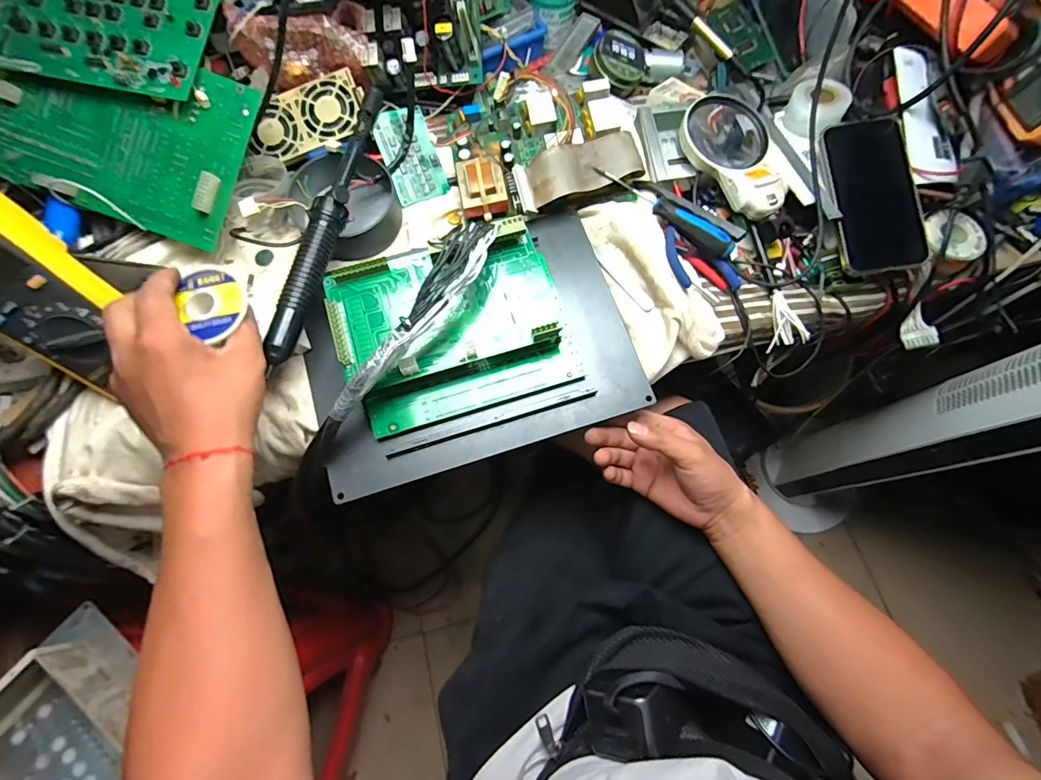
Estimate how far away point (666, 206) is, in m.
0.459
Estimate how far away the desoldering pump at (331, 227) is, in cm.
42.8
